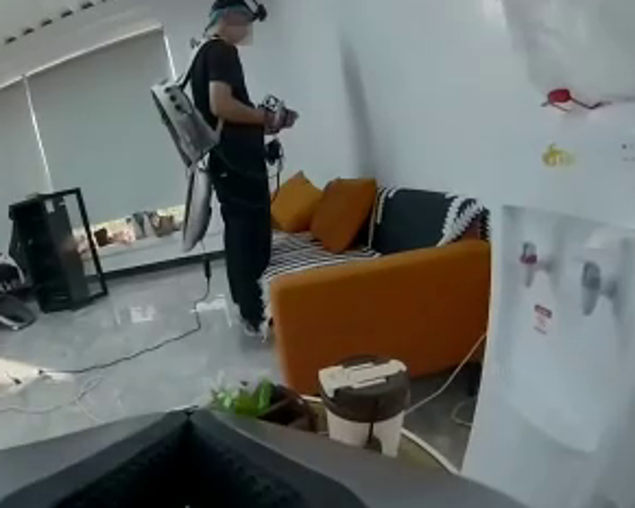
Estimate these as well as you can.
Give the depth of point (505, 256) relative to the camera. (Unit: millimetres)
Roughly 555 mm from the viewpoint.

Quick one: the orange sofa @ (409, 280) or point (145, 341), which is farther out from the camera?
Probably point (145, 341).

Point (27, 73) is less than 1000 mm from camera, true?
no

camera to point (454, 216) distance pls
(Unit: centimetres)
Around 110.7 cm.

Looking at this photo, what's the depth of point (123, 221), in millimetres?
Close to 2997 mm.

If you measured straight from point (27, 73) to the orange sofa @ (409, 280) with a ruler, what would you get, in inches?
Roughly 161.4 in in a straight line.

